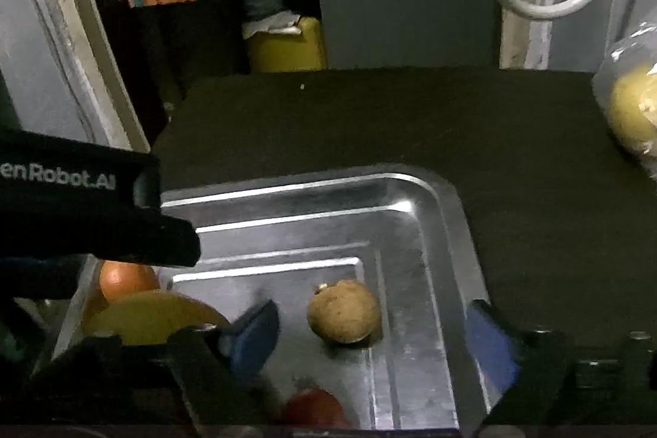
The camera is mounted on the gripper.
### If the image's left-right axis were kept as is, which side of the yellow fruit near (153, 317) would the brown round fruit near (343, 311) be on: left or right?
right

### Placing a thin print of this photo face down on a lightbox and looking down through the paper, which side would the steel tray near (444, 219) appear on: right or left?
left

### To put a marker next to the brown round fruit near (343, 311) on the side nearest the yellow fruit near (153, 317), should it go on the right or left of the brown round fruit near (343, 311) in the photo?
left

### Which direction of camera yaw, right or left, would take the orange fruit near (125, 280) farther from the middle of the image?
right

